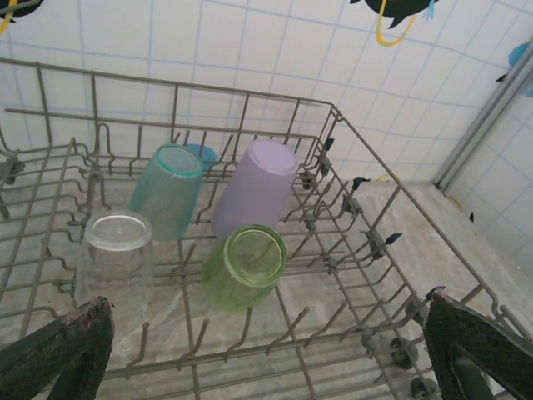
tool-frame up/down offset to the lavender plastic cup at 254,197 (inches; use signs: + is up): -4
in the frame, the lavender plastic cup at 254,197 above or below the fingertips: above
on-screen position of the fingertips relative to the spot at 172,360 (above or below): above
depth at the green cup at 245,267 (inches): 12
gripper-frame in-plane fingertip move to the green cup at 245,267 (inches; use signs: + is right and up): -1, -5
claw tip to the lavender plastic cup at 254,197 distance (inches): 11
